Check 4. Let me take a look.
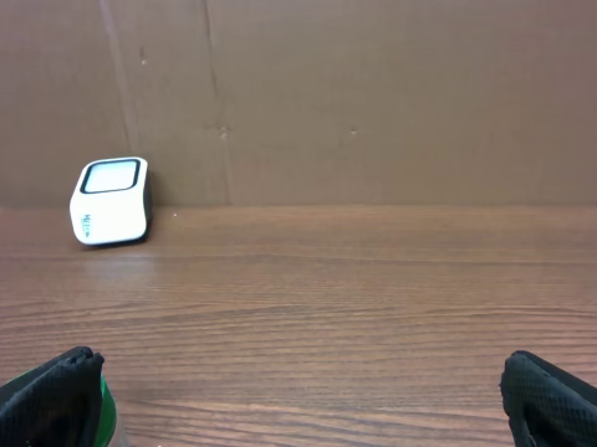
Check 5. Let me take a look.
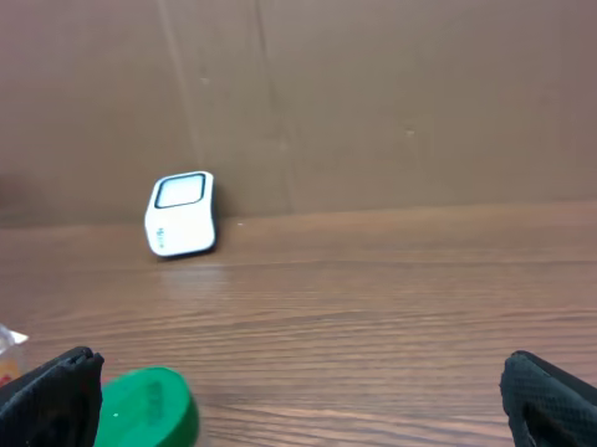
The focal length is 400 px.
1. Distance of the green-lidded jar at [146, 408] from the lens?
226 millimetres
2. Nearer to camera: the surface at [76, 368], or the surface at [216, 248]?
the surface at [76, 368]
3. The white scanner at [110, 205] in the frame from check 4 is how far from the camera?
512 millimetres
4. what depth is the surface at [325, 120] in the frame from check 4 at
572 millimetres
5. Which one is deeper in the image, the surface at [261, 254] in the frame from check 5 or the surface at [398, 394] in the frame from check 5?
the surface at [261, 254] in the frame from check 5
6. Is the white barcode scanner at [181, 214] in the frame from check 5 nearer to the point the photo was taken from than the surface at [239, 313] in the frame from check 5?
nope
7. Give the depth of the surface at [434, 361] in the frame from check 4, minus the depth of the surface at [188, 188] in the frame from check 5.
-263 millimetres
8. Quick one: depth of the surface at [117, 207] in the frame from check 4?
514 millimetres
